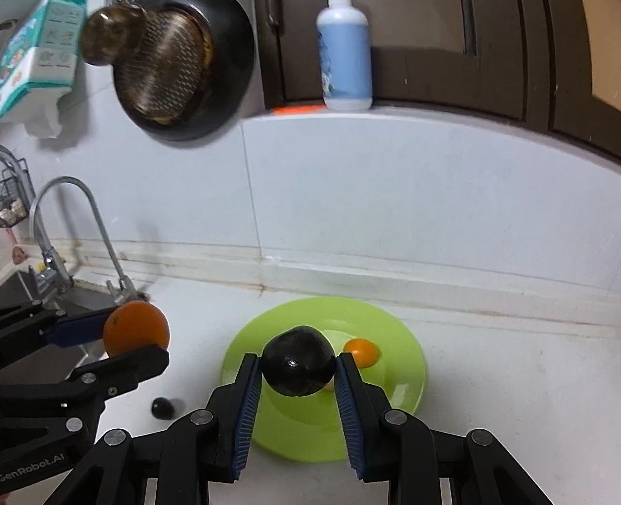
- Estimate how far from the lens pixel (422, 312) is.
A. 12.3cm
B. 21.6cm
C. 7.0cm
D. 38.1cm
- D
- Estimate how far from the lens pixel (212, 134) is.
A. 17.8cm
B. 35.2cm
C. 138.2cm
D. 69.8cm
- B
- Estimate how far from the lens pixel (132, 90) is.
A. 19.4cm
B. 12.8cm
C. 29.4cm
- C
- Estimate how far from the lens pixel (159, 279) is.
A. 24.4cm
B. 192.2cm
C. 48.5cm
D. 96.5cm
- C
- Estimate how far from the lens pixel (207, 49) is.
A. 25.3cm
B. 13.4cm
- A
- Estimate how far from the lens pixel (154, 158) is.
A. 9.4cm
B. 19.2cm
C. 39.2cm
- C
